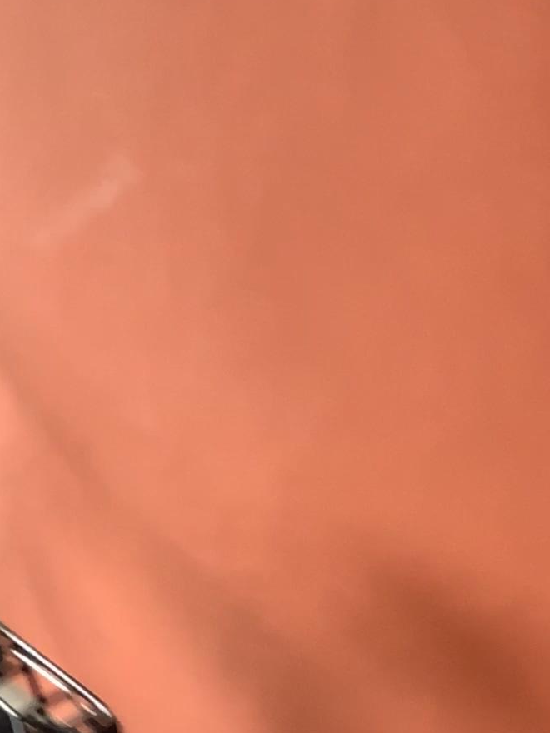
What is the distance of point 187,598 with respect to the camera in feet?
5.40

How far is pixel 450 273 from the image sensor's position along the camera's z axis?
1173mm

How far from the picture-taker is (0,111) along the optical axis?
1.80 m

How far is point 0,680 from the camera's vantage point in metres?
1.47

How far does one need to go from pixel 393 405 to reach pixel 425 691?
0.95 feet

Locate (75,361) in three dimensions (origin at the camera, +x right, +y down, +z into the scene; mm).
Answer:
(-260, -5, 1768)

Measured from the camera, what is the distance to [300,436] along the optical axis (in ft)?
4.57

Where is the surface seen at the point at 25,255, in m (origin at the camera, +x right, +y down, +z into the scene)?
(-0.33, -0.15, 1.82)

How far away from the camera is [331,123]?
1268 millimetres

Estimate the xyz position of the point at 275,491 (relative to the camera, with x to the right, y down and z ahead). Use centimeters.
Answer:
(0, 14, 145)

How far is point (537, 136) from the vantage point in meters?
1.07

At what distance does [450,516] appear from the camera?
1.22 m

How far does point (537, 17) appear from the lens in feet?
3.42
